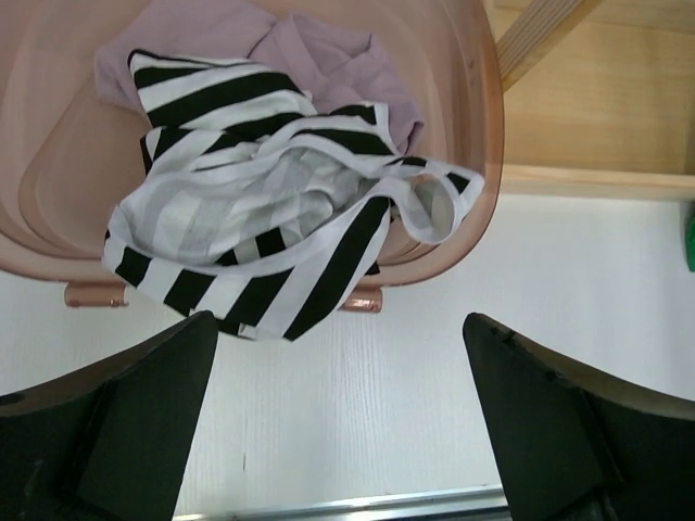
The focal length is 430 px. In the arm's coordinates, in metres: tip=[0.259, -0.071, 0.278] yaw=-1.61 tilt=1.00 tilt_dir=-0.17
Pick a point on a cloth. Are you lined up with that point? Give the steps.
Cloth: pixel (256, 219)
Spot straight below the gripper: (305, 317)
Offset right in the image ≈ -0.035 m
Offset up in the image ≈ 0.066 m
Image right, in the arm's axes = (cos(yaw), sin(yaw)) = (cos(-1.61), sin(-1.61)) = (-0.039, -0.999)
Image up, in the arm's axes = (-sin(yaw), cos(yaw)) = (0.999, -0.039)
Move = offset right * image right + offset up * image up = -0.035 * (-0.039, -0.999) + 0.066 * (0.999, -0.039) = (0.067, 0.032) m
Target = tip + move = (0.259, -0.071) + (0.067, 0.032) = (0.326, -0.039) m
Length of the move = sqrt(0.067^2 + 0.032^2) = 0.074 m
Lined up (within 0.02 m)? 0.074 >= 0.02, so no
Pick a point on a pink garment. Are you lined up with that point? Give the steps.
Pink garment: pixel (339, 64)
Spot straight below the gripper: (305, 317)
Offset right in the image ≈ 0.036 m
Offset up in the image ≈ 0.245 m
Image right, in the arm's axes = (cos(yaw), sin(yaw)) = (cos(-1.61), sin(-1.61)) = (-0.039, -0.999)
Image up, in the arm's axes = (-sin(yaw), cos(yaw)) = (0.999, -0.039)
Move = offset right * image right + offset up * image up = 0.036 * (-0.039, -0.999) + 0.245 * (0.999, -0.039) = (0.243, -0.046) m
Target = tip + move = (0.259, -0.071) + (0.243, -0.046) = (0.502, -0.117) m
Length of the move = sqrt(0.243^2 + (-0.046)^2) = 0.247 m
Lined up (within 0.02 m)? 0.247 >= 0.02, so no
